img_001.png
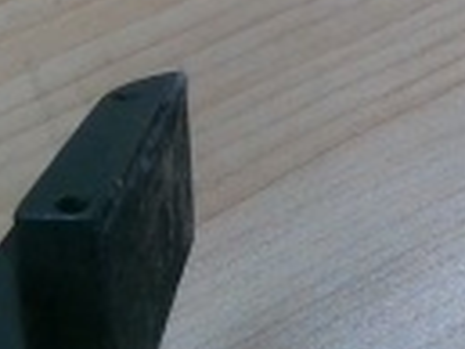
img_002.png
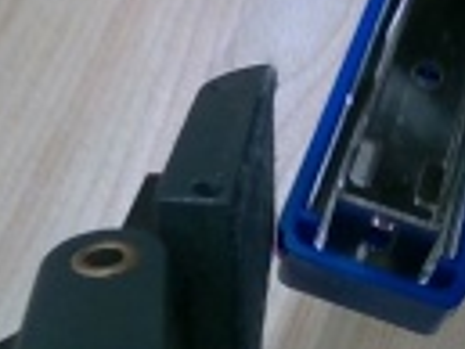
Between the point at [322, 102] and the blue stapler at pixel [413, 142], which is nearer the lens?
The blue stapler at pixel [413, 142].
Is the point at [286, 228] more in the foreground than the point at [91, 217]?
Yes.
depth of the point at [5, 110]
~16.8 cm.
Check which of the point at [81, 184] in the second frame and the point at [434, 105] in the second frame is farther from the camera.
The point at [81, 184] in the second frame.
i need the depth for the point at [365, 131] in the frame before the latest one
~16.0 cm.
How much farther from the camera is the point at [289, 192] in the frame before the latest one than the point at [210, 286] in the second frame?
7.9 cm.
